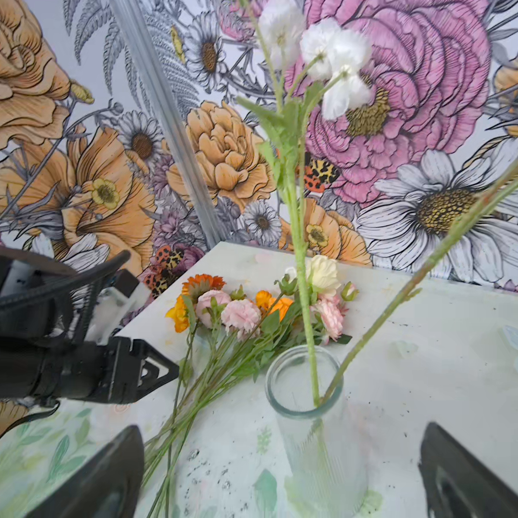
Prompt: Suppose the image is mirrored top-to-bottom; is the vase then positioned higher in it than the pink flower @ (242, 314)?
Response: yes

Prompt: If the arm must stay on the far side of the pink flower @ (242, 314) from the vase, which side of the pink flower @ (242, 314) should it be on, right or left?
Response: left

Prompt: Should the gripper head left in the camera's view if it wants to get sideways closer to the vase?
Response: no

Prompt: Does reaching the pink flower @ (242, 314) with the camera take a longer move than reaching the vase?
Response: yes

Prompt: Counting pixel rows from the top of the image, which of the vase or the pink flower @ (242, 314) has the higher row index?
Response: the vase

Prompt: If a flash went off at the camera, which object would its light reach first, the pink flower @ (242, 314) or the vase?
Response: the vase

